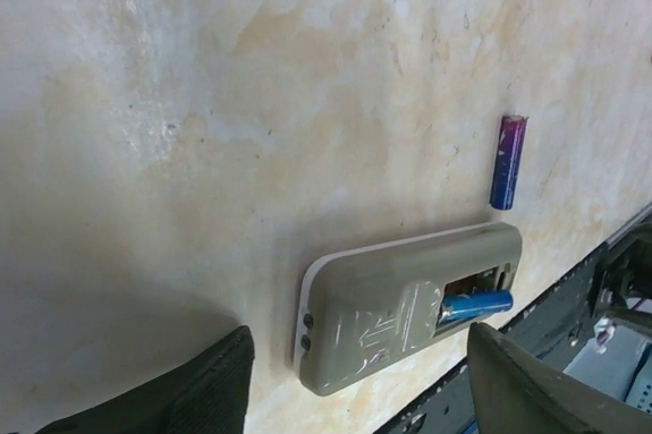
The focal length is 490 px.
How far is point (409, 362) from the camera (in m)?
0.239
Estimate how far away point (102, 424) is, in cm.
7.4
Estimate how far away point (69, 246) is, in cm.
10.4
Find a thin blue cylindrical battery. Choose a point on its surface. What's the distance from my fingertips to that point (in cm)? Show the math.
Where the fingertips would meet: at (362, 336), depth ≈ 14.9 cm
Thin blue cylindrical battery: at (513, 121), depth ≈ 21.4 cm
Ahead = object depth − fingertip depth = 21.4 − 14.9 = 6.5 cm
Right of the fingertips ≈ 6.6 cm
Down from the fingertips ≈ -8.5 cm
Total distance = √(ahead² + right² + down²) = √(6.5² + 6.6² + (-8.5)²) = 12.6 cm
